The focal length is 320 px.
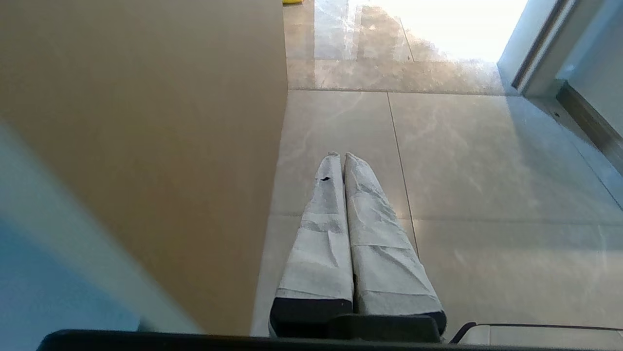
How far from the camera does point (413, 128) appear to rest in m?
1.18

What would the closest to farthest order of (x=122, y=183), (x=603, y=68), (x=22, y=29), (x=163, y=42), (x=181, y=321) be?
(x=22, y=29)
(x=122, y=183)
(x=163, y=42)
(x=181, y=321)
(x=603, y=68)

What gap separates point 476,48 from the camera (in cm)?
158.5

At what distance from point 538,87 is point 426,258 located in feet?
3.17

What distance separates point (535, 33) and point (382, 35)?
0.71m

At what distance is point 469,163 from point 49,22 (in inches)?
43.98

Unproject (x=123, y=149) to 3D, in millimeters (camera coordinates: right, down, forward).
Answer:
(-141, -22, 236)

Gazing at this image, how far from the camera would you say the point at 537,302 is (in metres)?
0.75

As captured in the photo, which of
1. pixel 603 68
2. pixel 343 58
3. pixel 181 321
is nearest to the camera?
pixel 181 321

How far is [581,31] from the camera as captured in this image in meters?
1.11

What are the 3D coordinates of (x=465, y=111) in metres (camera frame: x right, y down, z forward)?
(0.608, -0.269, 1.246)

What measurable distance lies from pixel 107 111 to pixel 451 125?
119.2 cm

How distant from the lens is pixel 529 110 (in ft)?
4.10

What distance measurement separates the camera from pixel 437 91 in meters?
1.34

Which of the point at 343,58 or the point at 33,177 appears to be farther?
the point at 343,58

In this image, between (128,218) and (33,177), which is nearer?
(33,177)

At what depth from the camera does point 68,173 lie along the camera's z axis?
0.18 metres

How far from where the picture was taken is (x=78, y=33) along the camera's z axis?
18.9cm

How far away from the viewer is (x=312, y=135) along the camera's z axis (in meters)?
1.15

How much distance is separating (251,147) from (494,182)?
78.9cm

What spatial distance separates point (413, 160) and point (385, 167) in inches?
4.08

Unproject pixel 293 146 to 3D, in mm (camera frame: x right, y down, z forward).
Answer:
(-61, -113, 1110)
